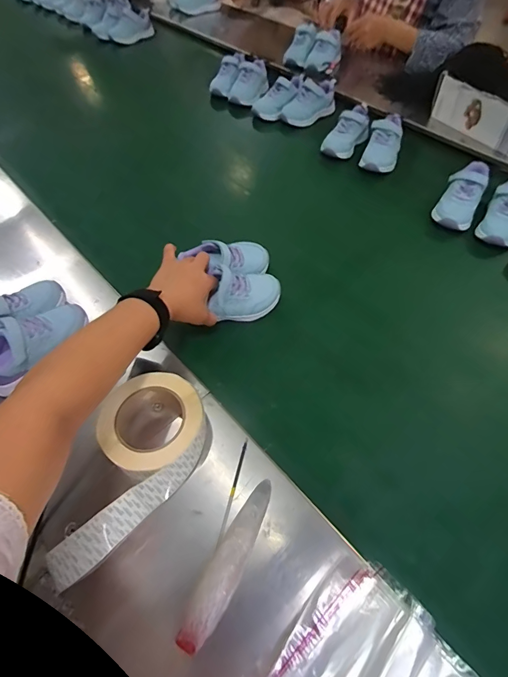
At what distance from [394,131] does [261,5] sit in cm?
115.8

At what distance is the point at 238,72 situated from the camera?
3.304 ft

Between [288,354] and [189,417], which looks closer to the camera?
[189,417]

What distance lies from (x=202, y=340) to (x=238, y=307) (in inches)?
2.89

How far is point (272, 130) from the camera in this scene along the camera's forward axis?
959 millimetres

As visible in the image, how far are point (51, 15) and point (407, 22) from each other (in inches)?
53.03

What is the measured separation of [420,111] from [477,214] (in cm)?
39.4

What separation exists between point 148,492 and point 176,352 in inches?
8.04

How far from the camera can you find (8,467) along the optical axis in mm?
281

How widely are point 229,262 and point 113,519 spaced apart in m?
0.37

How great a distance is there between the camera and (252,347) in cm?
55.8

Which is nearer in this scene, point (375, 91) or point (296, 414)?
point (296, 414)

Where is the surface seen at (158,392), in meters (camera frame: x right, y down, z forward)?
(-0.122, 0.069, 0.489)

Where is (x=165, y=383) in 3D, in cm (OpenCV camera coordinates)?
(-10.9, 5.5, 47.3)

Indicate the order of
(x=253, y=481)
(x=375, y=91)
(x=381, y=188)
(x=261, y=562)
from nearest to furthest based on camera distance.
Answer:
(x=261, y=562) < (x=253, y=481) < (x=381, y=188) < (x=375, y=91)

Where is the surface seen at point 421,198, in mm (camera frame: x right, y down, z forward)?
(337, -282, 770)

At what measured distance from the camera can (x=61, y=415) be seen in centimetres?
32.1

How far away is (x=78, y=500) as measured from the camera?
467 mm

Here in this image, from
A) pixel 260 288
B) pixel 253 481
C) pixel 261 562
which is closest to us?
pixel 261 562

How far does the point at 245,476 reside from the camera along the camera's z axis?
0.45 meters

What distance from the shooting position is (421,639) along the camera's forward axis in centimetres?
34.0

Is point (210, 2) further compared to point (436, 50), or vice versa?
point (210, 2)

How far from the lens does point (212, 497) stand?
1.416 feet
